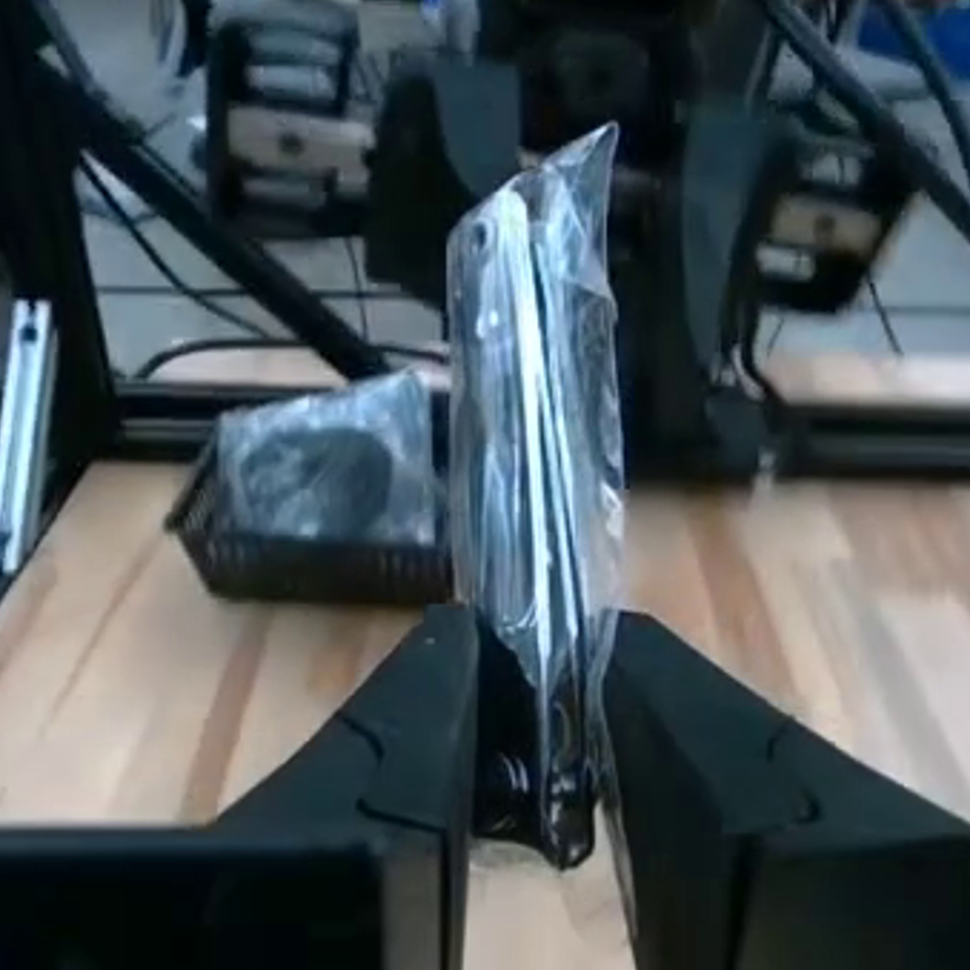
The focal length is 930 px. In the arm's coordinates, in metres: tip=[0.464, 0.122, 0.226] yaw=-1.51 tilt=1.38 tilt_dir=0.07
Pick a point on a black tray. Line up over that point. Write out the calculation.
Black tray: at (278, 567)
Going straight down, the gripper lands at: (537, 638)
Error right in the picture ≈ -0.097 m
Error up in the picture ≈ 0.280 m
Picture right, in the arm's axes = (cos(yaw), sin(yaw)) = (cos(-1.51), sin(-1.51)) = (0.061, -0.998)
Picture up, in the arm's axes = (-sin(yaw), cos(yaw)) = (0.998, 0.061)
Move = error right × picture right + error up × picture up = -0.097 × (0.061, -0.998) + 0.280 × (0.998, 0.061) = (0.274, 0.114) m
Target = tip + move = (0.464, 0.122) + (0.274, 0.114) = (0.738, 0.236) m
Distance to move = √(0.274² + 0.114²) = 0.297 m
Already lined up (within 0.02 m)? 0.297 ≥ 0.02, so no
